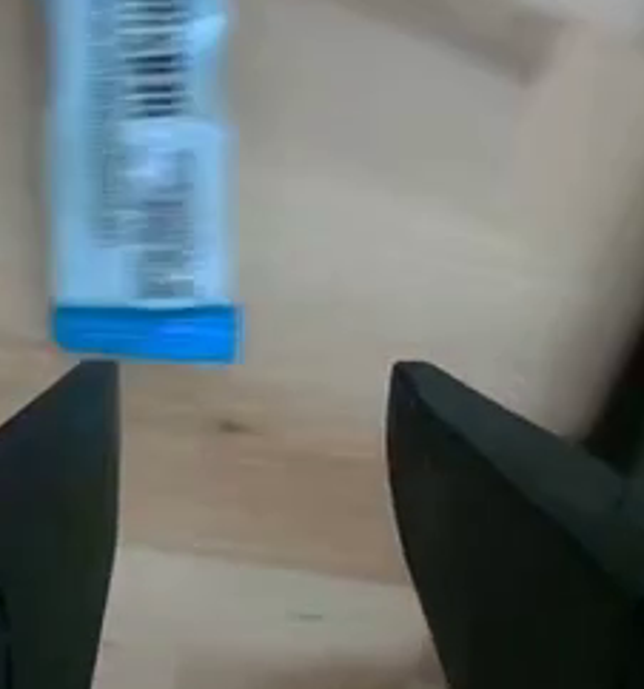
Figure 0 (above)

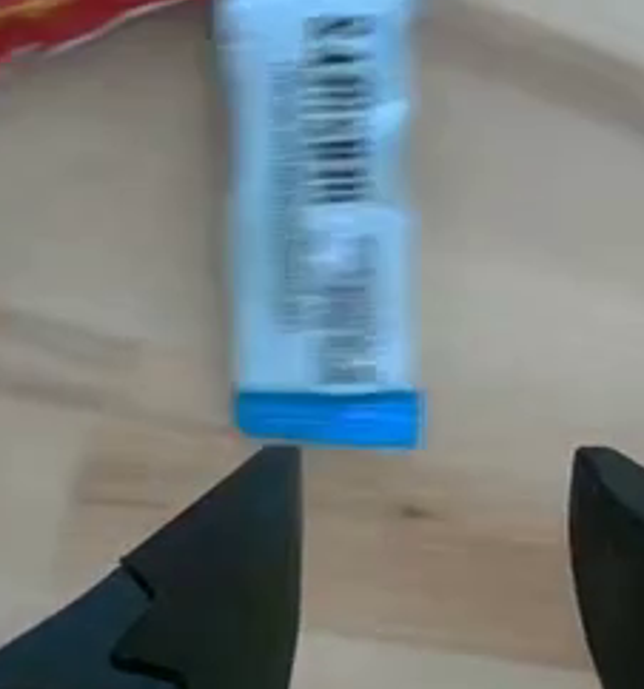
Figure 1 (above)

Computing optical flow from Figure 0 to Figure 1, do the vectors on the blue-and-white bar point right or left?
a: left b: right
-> b: right
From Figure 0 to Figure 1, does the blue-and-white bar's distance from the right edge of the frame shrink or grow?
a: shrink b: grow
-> a: shrink
